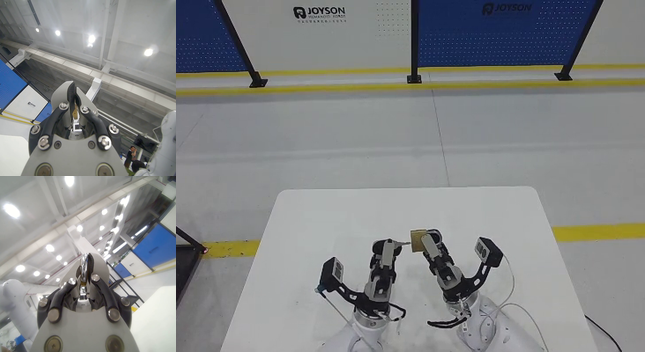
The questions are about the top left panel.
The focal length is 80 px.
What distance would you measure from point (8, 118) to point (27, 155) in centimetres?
229.8

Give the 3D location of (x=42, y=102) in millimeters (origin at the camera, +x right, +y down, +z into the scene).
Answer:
(-1830, 580, 3012)

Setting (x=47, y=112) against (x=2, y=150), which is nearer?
(x=2, y=150)

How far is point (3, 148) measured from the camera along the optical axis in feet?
1.02

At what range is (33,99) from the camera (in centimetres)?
250.3

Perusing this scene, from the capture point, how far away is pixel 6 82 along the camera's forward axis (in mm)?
1596

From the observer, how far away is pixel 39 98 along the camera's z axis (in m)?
2.76

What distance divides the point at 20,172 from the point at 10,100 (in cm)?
237.9

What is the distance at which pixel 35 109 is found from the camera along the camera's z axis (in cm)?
280.8

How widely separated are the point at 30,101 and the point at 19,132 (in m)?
1.04

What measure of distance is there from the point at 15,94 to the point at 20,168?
92.51 inches

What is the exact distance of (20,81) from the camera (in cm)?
190.1

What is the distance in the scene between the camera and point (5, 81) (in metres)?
1.56

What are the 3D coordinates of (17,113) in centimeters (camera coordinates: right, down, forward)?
(-221.7, 82.2, 219.2)

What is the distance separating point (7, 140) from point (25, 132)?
2.14 meters

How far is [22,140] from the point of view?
48.4 centimetres

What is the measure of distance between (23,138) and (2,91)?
1.92m

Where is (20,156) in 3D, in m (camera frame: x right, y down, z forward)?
(-0.362, 0.373, 0.353)

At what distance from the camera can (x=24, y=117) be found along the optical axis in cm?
246.5
